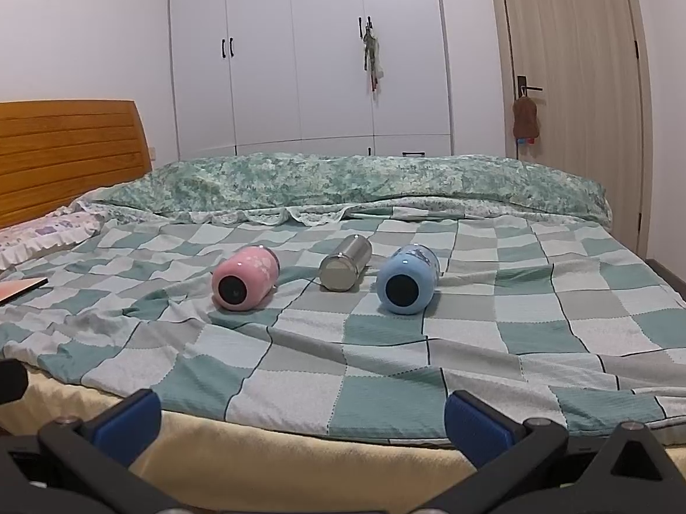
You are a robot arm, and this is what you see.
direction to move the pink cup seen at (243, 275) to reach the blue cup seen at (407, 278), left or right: right
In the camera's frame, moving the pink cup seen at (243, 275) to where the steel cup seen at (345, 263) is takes 0.149 m to the right, 0.022 m up and 0.075 m forward.
